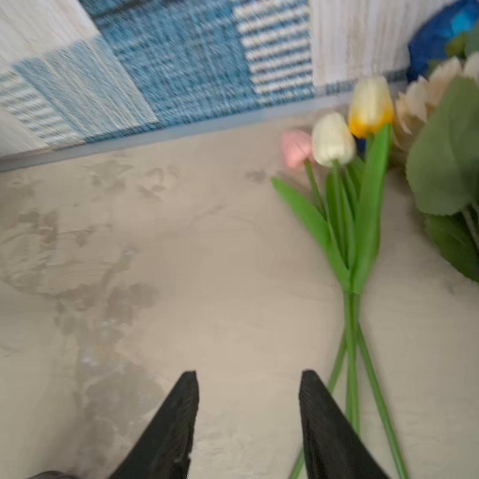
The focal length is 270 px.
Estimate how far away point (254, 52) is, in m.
0.29
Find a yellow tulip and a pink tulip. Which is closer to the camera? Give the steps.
Yellow tulip: pixel (371, 110), depth ≈ 20.9 cm
Pink tulip: pixel (296, 140), depth ≈ 25.4 cm
Comparison: 20.9 < 25.4
Closer to the camera: yellow tulip
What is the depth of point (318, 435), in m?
0.07
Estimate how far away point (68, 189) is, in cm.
36.4
